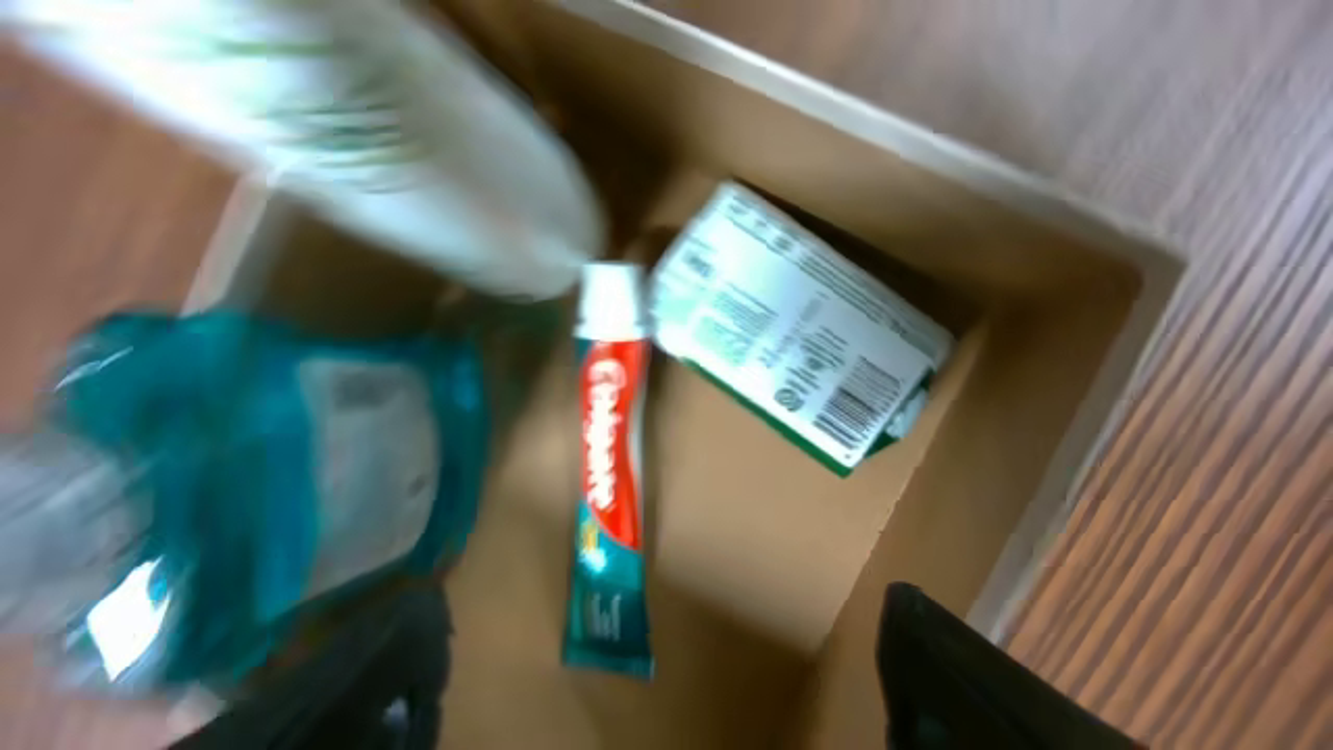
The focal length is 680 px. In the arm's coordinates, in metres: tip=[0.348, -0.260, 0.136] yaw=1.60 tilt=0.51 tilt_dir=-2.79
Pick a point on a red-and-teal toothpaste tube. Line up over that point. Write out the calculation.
Red-and-teal toothpaste tube: pixel (605, 501)
Where the gripper would land: (735, 483)
Gap right in the picture ≈ -0.040 m
Gap up in the picture ≈ -0.003 m
Picture right, in the arm's axes = (cos(yaw), sin(yaw)) = (cos(1.60), sin(1.60)) = (-0.029, 1.000)
Picture up, in the arm's axes = (-sin(yaw), cos(yaw)) = (-1.000, -0.029)
Move = gap right × picture right + gap up × picture up = -0.040 × (-0.029, 1.000) + (-0.003) × (-1.000, -0.029) = (0.004, -0.040) m
New position = tip + move = (0.348, -0.260) + (0.004, -0.040) = (0.352, -0.300) m
Length of the move = √(0.004² + (-0.040)²) = 0.040 m
Lined up before the move (within 0.02 m)? 0.040 ≥ 0.02, so no
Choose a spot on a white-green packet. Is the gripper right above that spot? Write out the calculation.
White-green packet: pixel (802, 342)
Where the gripper would land: (735, 483)
Gap right in the picture ≈ 0.022 m
Gap up in the picture ≈ 0.047 m
Picture right, in the arm's axes = (cos(yaw), sin(yaw)) = (cos(1.60), sin(1.60)) = (-0.029, 1.000)
Picture up, in the arm's axes = (-sin(yaw), cos(yaw)) = (-1.000, -0.029)
Move = gap right × picture right + gap up × picture up = 0.022 × (-0.029, 1.000) + 0.047 × (-1.000, -0.029) = (-0.048, 0.021) m
New position = tip + move = (0.348, -0.260) + (-0.048, 0.021) = (0.300, -0.239) m
Length of the move = √((-0.048)² + 0.021²) = 0.052 m
Lined up (within 0.02 m)? 0.052 ≥ 0.02, so no
